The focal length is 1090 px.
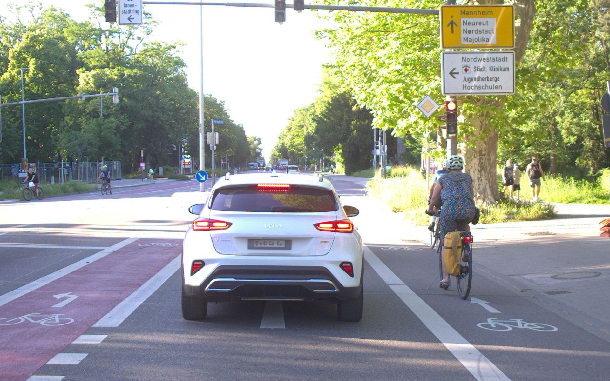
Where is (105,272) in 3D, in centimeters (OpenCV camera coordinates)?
(-288, 124, 1588)

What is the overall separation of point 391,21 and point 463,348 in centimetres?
2280

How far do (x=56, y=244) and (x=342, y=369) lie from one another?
1377 cm

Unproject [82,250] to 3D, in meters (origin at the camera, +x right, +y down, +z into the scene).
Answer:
(-3.95, 1.15, 19.51)

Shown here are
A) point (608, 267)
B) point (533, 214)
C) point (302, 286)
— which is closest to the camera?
point (302, 286)

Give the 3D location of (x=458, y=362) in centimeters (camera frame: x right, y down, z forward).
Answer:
(127, 142, 888)

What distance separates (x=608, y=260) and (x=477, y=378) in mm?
9517

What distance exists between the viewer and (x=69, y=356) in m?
8.89

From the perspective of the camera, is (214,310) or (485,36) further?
(485,36)

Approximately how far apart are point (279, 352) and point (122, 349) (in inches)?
52.4

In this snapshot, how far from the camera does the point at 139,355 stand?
29.5 ft

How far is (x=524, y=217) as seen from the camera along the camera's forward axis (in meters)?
28.8

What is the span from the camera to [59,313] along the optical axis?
11436 millimetres

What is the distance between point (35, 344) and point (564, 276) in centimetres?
867

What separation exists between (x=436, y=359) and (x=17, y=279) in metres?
7.83

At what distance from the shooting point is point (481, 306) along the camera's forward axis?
41.3 ft

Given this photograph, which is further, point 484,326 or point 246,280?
point 484,326

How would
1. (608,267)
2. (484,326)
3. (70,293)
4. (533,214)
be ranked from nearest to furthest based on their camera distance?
(484,326)
(70,293)
(608,267)
(533,214)

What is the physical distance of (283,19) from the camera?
2630 centimetres

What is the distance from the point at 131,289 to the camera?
1377cm

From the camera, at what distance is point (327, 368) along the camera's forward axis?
8.48m

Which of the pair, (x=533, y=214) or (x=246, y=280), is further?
(x=533, y=214)

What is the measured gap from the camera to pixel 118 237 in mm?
23116
